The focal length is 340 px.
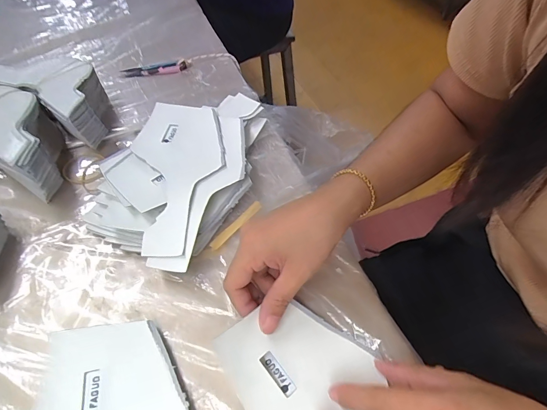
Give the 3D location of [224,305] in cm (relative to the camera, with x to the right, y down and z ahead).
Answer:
(-4.4, 9.0, 30.8)

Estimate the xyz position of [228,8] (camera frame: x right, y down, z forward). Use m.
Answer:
(-0.117, -0.509, 0.888)

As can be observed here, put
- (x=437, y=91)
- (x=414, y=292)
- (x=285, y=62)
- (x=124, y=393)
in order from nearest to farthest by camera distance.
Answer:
(x=124, y=393) < (x=437, y=91) < (x=414, y=292) < (x=285, y=62)

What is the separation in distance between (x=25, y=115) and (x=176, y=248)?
0.23 meters

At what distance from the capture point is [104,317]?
299mm

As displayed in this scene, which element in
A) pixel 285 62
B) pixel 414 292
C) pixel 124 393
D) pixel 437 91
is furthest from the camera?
pixel 285 62

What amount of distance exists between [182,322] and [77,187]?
212mm

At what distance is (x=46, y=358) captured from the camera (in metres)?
0.28

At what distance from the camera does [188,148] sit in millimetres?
396

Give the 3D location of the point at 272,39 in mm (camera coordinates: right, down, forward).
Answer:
(-3, -489, 1008)

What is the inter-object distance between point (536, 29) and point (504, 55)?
0.04 m

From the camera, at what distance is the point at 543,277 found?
10.87 inches

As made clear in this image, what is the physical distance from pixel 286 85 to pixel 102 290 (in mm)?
981

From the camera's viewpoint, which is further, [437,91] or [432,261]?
[432,261]

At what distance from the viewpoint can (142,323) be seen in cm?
28.5

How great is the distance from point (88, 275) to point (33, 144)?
148 millimetres

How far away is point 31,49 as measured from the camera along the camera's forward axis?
1.831 ft

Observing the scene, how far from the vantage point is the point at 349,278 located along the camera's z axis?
0.33 metres

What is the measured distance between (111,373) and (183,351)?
0.180 ft

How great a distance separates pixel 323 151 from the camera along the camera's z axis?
53.8cm

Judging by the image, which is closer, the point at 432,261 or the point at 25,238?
the point at 25,238

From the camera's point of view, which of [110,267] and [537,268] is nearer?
[537,268]

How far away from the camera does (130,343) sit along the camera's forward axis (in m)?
0.28
